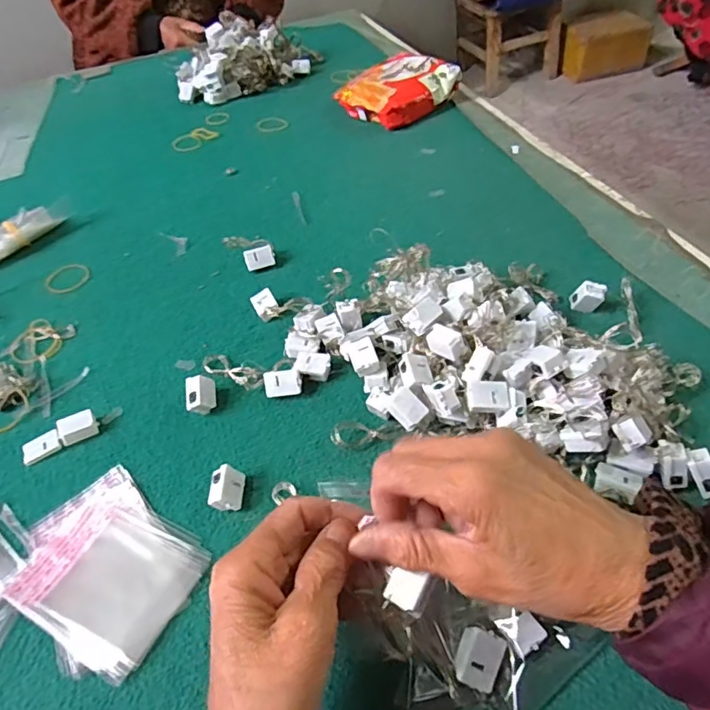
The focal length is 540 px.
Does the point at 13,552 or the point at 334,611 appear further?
the point at 13,552

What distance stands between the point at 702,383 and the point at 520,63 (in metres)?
1.961

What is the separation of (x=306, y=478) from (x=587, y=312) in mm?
266

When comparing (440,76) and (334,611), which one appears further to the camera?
(440,76)

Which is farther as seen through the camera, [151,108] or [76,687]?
[151,108]

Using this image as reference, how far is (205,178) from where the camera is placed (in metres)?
0.647

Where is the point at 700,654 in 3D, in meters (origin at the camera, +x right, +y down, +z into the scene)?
(0.133, 0.115, 0.207)

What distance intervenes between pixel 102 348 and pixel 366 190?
325mm

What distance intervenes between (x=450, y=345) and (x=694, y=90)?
77.24 inches

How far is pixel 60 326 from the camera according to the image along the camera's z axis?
0.495 m

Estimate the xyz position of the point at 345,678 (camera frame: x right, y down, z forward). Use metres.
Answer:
(-0.005, 0.173, 0.288)

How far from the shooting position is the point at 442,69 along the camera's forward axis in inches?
27.71

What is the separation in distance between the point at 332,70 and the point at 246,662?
2.737 ft

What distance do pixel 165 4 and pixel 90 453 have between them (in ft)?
3.790

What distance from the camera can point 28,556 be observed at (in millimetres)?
347

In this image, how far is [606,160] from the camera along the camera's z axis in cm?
154.1

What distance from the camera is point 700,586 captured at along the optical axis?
21.6cm

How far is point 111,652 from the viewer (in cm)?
30.5

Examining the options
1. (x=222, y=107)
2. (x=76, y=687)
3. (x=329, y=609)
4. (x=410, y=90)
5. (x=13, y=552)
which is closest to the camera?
(x=329, y=609)

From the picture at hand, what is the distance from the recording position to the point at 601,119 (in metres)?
1.717

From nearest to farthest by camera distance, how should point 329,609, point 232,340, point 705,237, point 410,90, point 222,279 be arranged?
1. point 329,609
2. point 232,340
3. point 222,279
4. point 410,90
5. point 705,237

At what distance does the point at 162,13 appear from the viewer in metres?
1.173

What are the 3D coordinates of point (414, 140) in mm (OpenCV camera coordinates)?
(74, -266, 668)
